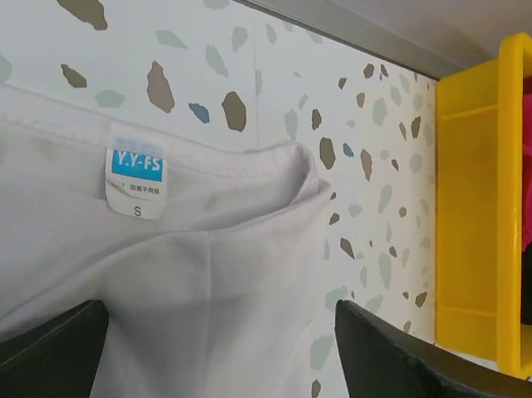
> If the blue size label @ 135,165 were dragged vertically to the bottom of the photo, would the bottom-left quarter contain it?
(A) yes
(B) no
A
> If the camera panned right, would the blue size label @ 135,165's distance from the centre of the view grow?
(A) no
(B) yes
B
